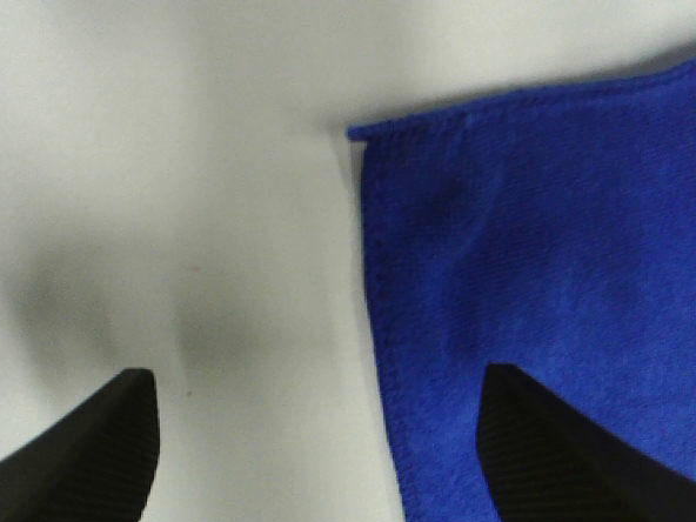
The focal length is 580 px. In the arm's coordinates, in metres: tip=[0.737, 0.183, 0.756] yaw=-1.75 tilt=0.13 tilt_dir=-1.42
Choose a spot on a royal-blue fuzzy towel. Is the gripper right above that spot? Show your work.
Royal-blue fuzzy towel: pixel (529, 214)
Going straight down, the gripper lands at: (303, 352)
Error right in the image ~ 0.055 m
Error up in the image ~ 0.034 m
Image right, in the arm's axes = (cos(yaw), sin(yaw)) = (cos(-1.75), sin(-1.75)) = (-0.178, -0.984)
Image up, in the arm's axes = (-sin(yaw), cos(yaw)) = (0.984, -0.178)
Move = error right * image right + error up * image up = 0.055 * (-0.178, -0.984) + 0.034 * (0.984, -0.178) = (0.024, -0.060) m
Goal = tip + move = (0.737, 0.183) + (0.024, -0.060) = (0.761, 0.123) m
Length of the move = sqrt(0.024**2 + (-0.060)**2) = 0.065 m
Lined up (within 0.02 m)? 0.065 >= 0.02, so no
